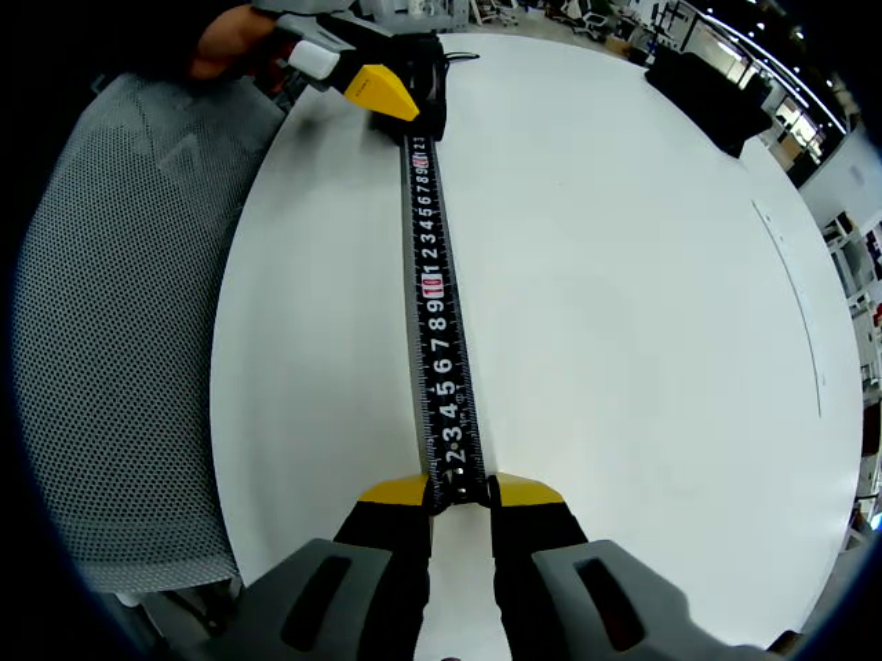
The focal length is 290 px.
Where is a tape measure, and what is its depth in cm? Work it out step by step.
Location: (438, 354)
Edge pixels: (409, 326), (462, 319)
Span in the image = sqrt((462 - 409)^2 + (326 - 319)^2) = 53 px
True span: about 2.4 cm
Depth = focal length * true span / span in the image = 290 * 2.4 / 53 = 13.1 cm
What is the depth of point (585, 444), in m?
0.130
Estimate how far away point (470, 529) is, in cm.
11.8
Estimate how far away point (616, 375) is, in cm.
13.9
